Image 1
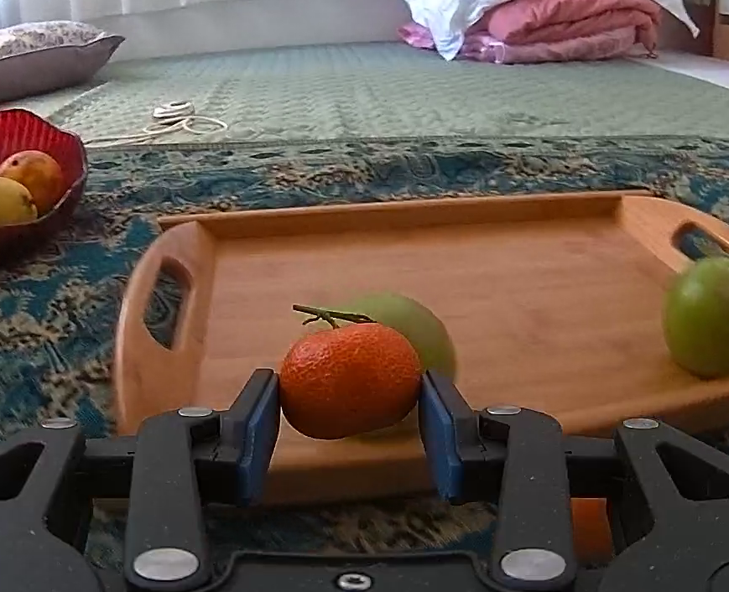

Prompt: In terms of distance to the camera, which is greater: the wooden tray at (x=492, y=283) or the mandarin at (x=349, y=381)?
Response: wooden tray

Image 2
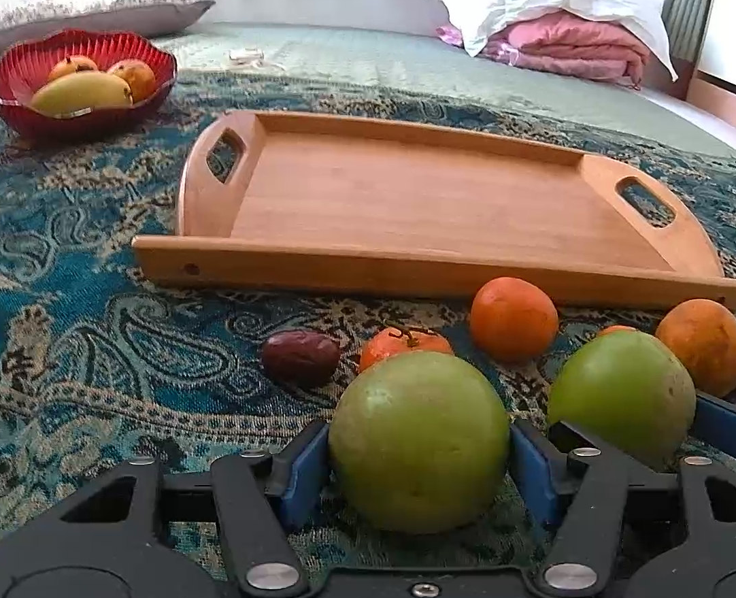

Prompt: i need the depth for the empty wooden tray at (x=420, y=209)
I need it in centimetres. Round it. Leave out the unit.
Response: 33

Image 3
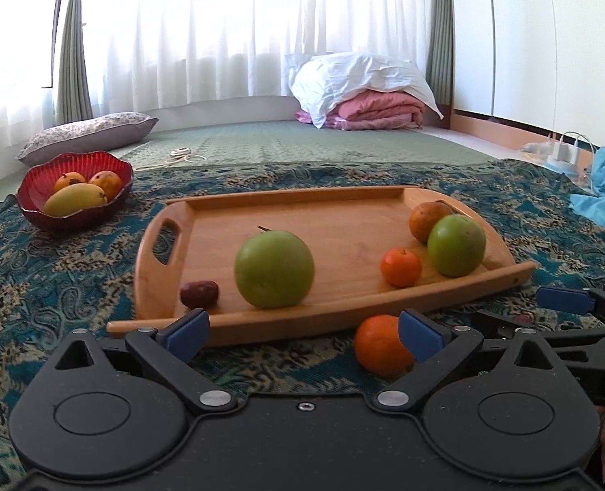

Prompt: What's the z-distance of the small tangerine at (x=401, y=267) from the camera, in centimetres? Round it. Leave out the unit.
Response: 24

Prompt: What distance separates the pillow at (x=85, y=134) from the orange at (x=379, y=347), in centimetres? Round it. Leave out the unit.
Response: 134

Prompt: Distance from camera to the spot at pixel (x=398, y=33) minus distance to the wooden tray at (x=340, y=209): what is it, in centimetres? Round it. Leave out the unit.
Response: 106

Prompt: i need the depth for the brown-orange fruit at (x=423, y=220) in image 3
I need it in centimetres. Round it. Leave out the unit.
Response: 29

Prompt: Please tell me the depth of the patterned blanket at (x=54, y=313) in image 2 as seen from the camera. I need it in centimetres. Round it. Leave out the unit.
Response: 21

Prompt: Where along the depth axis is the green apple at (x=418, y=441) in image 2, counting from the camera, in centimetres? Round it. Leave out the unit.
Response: 13

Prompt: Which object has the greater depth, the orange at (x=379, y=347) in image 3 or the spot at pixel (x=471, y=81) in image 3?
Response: spot at pixel (x=471, y=81) in image 3

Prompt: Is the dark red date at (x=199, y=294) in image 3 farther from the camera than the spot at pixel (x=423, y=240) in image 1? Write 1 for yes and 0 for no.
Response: 0

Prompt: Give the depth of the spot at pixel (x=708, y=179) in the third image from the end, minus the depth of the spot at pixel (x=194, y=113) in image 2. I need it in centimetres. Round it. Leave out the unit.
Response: 9

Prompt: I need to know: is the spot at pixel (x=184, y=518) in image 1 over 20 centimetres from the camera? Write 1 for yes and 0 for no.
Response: 0

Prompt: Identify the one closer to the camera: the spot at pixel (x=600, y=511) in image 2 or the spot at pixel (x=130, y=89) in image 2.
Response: spot at pixel (x=600, y=511) in image 2

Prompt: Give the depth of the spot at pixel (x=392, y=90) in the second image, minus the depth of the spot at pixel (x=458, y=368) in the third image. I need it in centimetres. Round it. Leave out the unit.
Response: 60

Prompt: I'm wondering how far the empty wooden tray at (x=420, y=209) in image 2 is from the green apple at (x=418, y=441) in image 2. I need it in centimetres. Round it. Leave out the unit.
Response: 23

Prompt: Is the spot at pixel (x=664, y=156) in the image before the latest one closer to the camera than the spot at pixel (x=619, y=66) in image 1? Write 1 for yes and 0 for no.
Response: 1

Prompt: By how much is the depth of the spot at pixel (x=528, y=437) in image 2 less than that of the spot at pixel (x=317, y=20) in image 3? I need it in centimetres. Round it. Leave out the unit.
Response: 124

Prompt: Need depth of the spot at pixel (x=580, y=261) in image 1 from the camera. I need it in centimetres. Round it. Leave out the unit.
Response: 40

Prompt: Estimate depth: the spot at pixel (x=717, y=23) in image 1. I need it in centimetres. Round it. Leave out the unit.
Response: 152

